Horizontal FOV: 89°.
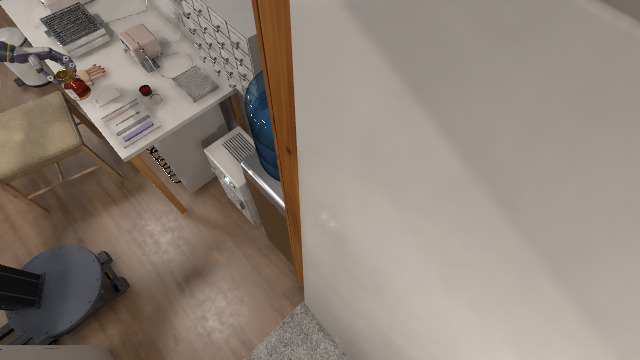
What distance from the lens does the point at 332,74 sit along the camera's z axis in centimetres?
24.3

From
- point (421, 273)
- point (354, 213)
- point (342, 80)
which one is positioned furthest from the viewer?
point (354, 213)

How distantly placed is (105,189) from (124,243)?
1.426 feet

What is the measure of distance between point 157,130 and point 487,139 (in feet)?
5.32

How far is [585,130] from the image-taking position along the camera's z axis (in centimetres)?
12.9

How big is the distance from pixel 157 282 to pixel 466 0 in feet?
7.21

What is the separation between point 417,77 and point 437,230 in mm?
133

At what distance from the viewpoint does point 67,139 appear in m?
1.81

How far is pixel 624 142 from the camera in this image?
0.12 meters

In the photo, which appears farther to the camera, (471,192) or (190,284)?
(190,284)

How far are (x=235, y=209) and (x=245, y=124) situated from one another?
1.875 ft

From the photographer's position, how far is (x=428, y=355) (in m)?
0.51

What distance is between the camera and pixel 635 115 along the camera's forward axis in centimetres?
11.3

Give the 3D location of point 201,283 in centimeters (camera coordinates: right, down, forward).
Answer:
(-71.2, 62.2, 195.2)

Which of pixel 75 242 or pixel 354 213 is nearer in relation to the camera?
pixel 354 213

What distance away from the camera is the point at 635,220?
0.14m

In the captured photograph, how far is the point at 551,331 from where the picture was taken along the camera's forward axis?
225 millimetres

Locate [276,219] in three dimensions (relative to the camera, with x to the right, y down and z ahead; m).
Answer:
(-0.185, 0.168, 1.380)

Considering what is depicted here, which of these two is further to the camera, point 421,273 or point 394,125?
point 421,273

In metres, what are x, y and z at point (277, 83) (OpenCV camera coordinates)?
(-0.058, -0.133, 0.447)

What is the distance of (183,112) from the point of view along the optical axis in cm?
158.3

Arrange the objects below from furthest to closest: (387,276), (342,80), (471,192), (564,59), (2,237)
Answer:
(2,237), (387,276), (342,80), (471,192), (564,59)

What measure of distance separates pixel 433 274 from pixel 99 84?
1.90 metres
